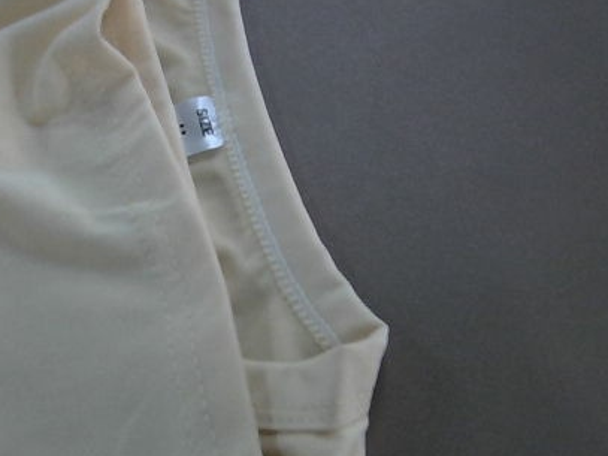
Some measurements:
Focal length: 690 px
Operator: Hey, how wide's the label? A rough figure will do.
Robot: It measures about 12 millimeters.
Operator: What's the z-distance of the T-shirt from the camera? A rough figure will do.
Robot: It's roughly 188 millimeters from the lens.
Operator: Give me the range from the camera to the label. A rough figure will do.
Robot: I'd estimate 214 millimeters.
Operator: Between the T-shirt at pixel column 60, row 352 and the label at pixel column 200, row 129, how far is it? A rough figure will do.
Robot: About 80 millimeters.
